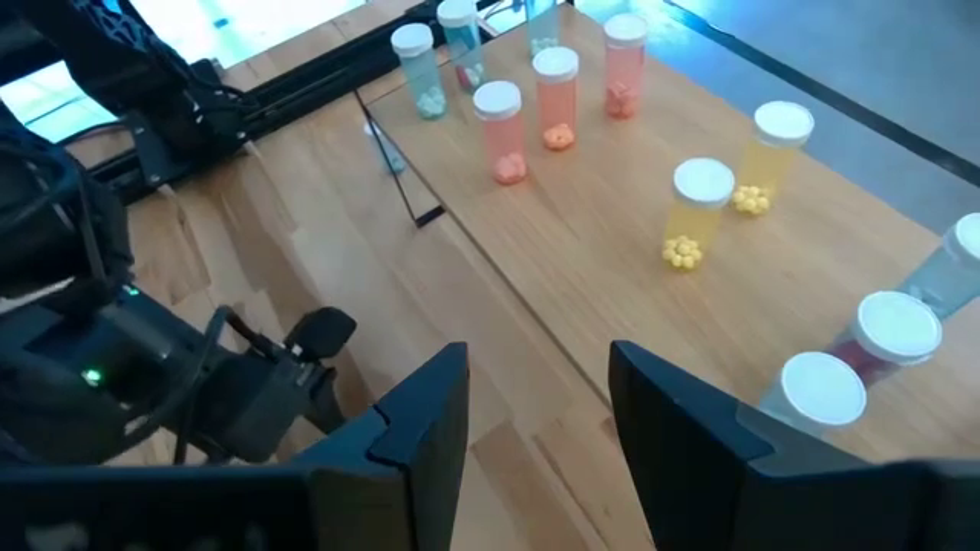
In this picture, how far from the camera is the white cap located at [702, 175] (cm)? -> 22.6 centimetres
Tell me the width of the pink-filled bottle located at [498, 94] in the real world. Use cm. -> 2.3 centimetres
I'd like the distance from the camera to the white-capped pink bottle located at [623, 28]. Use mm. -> 292 millimetres
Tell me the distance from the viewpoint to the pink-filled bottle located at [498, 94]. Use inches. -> 10.9 inches
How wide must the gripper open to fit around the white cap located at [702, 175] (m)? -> 0.026 metres
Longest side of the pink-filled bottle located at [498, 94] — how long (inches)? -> 2.5 inches
